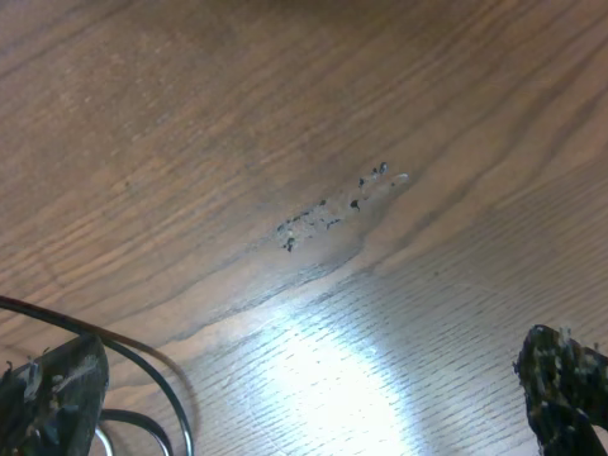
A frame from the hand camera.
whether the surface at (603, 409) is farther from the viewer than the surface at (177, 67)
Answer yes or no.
no
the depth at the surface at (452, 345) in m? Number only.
0.251
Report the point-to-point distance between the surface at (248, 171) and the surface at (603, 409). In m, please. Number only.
0.190
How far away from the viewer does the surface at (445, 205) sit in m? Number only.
0.233
